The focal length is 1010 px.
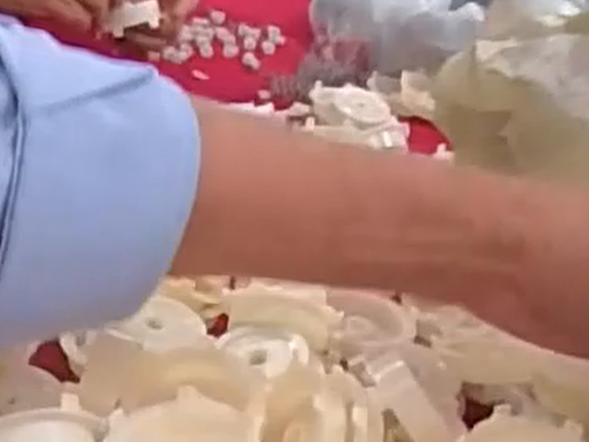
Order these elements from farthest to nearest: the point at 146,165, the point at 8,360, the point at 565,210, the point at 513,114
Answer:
the point at 513,114, the point at 8,360, the point at 565,210, the point at 146,165

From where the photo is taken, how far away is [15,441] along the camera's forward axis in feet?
1.153

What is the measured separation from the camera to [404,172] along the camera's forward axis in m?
0.385

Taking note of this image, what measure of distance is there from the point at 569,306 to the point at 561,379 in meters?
0.122

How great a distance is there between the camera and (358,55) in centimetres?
97.7

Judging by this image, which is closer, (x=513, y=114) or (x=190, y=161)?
(x=190, y=161)

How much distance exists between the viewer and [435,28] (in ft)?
2.963

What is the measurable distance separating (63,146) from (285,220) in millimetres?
92

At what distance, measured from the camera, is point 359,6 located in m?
0.979

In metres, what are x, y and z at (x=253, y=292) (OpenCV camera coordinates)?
(-0.020, 0.035, 0.490)

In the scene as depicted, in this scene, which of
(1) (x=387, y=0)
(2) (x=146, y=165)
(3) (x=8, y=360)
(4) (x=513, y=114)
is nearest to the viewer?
(2) (x=146, y=165)

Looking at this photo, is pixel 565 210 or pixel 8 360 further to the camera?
pixel 8 360

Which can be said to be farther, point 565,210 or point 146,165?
point 565,210

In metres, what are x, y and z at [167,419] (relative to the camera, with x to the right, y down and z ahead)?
(-0.050, 0.078, 0.392)

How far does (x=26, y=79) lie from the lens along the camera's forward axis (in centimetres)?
33.8

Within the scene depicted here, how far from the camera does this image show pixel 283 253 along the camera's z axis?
0.388 metres

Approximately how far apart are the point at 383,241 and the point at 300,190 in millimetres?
38

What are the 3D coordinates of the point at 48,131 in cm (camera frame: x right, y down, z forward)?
(-8.1, -2.9, 33.0)

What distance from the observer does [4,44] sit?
0.341 meters

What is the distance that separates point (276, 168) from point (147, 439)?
116 millimetres

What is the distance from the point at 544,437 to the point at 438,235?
99 mm

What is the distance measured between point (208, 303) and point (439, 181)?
17.0 cm

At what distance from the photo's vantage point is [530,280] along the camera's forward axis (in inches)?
15.07
